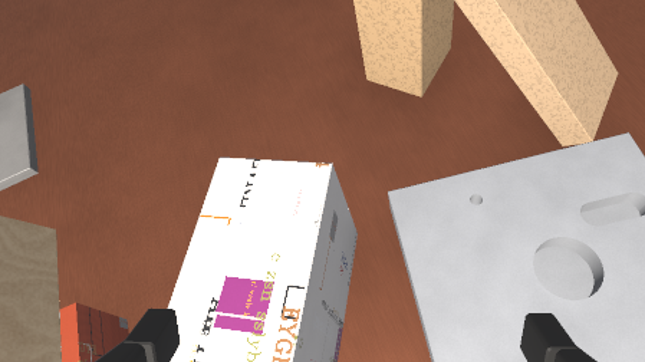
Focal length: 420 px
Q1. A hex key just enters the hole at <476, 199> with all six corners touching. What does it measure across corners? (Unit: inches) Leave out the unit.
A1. 0.3

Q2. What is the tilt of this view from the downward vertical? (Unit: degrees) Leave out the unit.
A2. 32

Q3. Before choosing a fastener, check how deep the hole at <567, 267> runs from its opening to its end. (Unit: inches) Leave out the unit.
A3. 0.6

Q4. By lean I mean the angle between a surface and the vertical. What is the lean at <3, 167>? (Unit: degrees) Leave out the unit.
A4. 90

